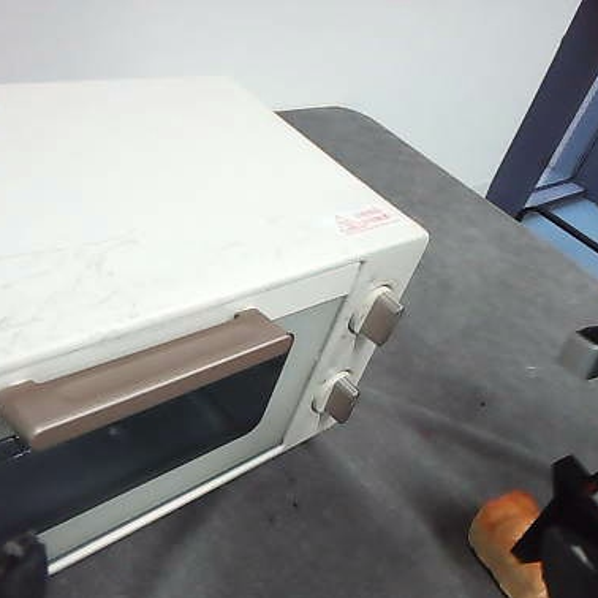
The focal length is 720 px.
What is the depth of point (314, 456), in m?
0.56
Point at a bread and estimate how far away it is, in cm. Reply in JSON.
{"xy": [507, 546], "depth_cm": 51.1}
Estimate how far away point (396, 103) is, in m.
1.24
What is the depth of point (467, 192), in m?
1.03
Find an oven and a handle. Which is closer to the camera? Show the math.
Oven: pixel (65, 222), depth ≈ 33.4 cm
Handle: pixel (144, 378), depth ≈ 29.3 cm
Comparison: 29.3 < 33.4
Closer: handle
